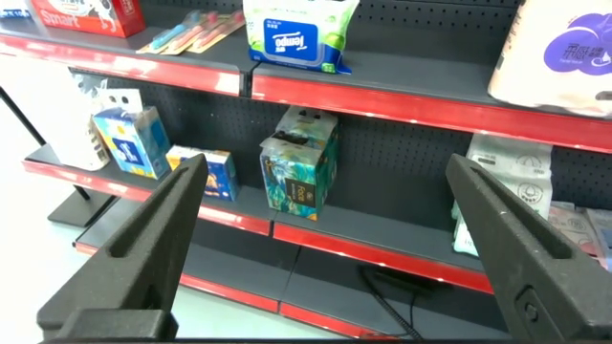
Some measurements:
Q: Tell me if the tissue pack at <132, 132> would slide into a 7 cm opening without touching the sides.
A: No
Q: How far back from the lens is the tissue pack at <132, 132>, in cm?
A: 74.3 cm
